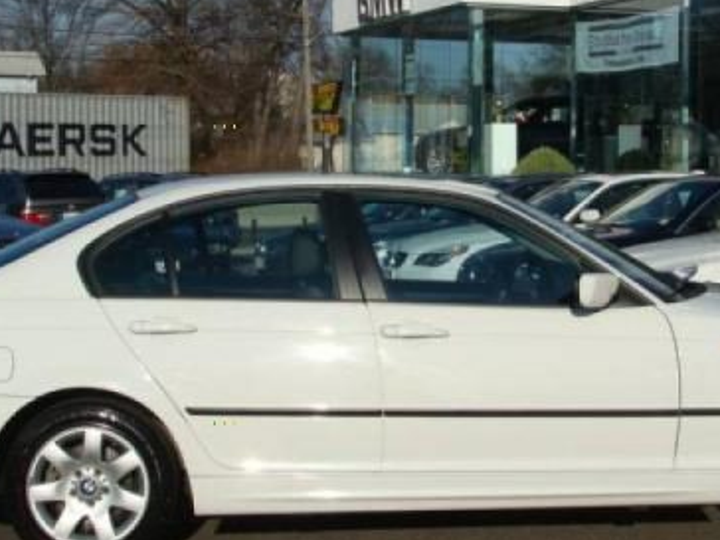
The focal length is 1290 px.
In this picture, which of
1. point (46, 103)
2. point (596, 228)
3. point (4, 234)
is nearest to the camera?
point (596, 228)

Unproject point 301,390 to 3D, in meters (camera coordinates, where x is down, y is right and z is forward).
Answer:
(0.47, -0.23, 5.14)

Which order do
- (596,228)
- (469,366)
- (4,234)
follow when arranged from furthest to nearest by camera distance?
(4,234)
(596,228)
(469,366)

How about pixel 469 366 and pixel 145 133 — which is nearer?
pixel 469 366

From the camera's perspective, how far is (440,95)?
28.6m

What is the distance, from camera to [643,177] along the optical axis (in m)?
14.6

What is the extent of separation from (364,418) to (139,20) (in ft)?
193

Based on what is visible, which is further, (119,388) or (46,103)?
(46,103)

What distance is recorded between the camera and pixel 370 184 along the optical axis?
5.46 m

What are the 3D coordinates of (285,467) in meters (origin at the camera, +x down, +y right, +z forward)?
(0.78, -0.29, 5.19)

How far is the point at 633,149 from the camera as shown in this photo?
2446cm

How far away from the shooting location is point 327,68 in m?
59.3

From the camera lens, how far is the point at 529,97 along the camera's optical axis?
2659 cm

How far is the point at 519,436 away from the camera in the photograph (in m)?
5.16

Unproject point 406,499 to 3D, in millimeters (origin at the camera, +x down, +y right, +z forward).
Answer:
(912, 187, 5190)

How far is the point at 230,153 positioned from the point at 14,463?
5748 centimetres

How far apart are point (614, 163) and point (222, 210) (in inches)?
802

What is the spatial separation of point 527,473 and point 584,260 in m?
0.91

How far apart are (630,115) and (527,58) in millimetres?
2971

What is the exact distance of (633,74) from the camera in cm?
2439

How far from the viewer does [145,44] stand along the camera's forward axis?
6197 cm

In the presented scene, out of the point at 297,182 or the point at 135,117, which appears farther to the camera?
the point at 135,117

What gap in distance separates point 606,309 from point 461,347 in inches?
24.8
